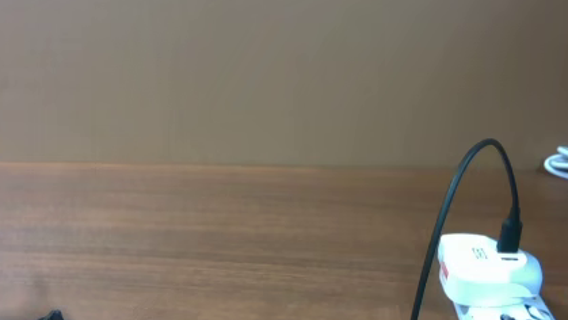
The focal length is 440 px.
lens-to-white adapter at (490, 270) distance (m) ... 0.327
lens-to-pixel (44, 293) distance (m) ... 0.390
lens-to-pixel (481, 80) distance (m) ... 0.582
